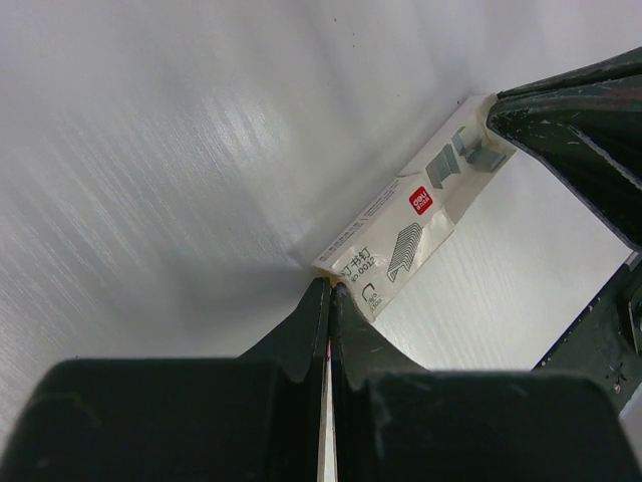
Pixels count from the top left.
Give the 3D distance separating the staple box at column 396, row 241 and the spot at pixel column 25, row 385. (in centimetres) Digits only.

12.3

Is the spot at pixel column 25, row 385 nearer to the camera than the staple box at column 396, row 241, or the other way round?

spot at pixel column 25, row 385

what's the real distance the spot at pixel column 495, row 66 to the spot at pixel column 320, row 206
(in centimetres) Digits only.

10.8

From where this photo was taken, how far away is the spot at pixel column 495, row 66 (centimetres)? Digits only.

17.7

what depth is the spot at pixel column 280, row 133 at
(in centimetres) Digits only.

13.2

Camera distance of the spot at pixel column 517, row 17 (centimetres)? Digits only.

17.8

